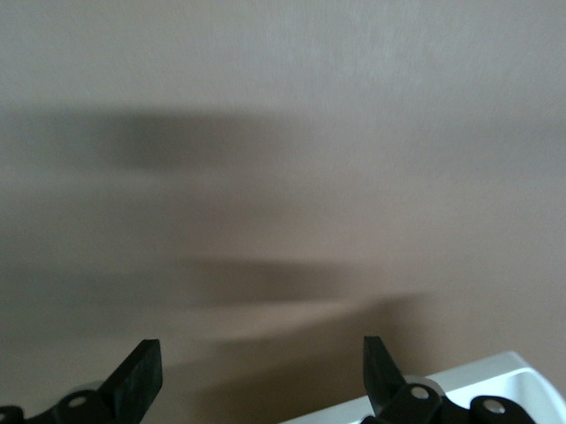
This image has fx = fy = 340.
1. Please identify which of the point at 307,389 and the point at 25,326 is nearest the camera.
The point at 25,326 is the nearer one.
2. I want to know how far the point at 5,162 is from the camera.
It's roughly 18.8 cm from the lens.
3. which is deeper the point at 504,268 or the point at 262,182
The point at 504,268, by depth.
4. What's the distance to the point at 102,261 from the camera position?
Roughly 21.2 cm.
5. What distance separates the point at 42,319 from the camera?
22.3 cm from the camera.
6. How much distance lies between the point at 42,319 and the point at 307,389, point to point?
I'd say 19.1 cm.
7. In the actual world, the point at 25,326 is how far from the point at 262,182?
About 18.4 cm apart.
